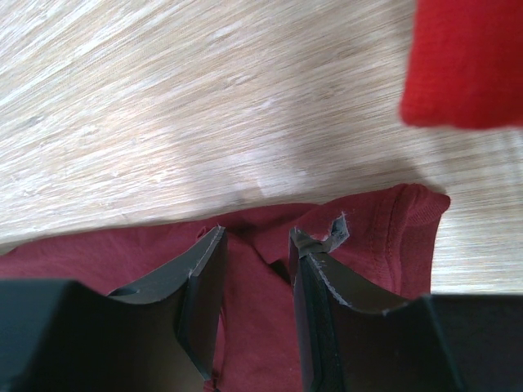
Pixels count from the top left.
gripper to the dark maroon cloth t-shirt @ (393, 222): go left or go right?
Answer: right
